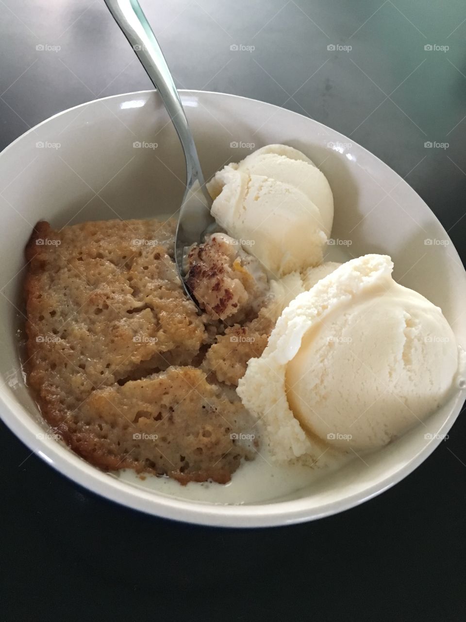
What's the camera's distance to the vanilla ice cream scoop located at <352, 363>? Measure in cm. 23.3
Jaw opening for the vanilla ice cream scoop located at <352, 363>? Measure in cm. 5.8
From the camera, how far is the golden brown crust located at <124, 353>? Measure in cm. 24.3
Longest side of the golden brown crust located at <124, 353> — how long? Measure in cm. 8.6
